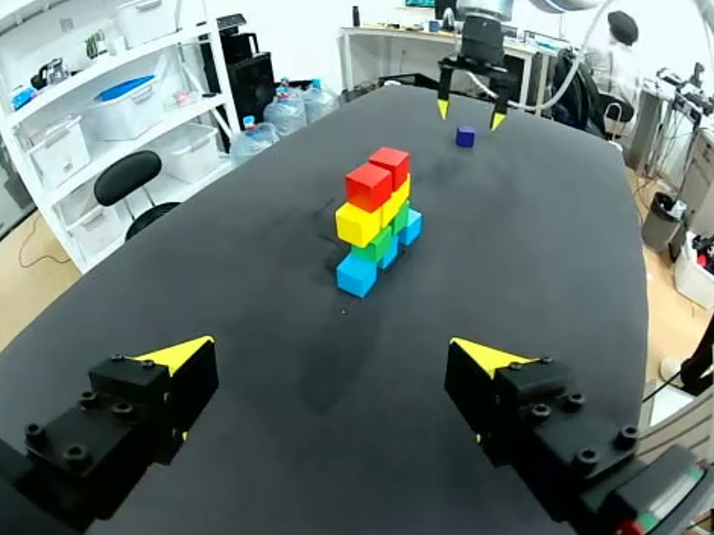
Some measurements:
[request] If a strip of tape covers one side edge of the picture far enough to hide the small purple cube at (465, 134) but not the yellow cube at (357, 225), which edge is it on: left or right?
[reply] right
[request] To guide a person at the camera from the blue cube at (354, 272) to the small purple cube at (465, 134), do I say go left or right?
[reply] right
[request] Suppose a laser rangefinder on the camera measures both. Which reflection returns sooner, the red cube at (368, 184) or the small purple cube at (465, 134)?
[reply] the red cube
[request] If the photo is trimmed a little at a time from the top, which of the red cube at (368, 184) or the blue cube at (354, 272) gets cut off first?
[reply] the red cube
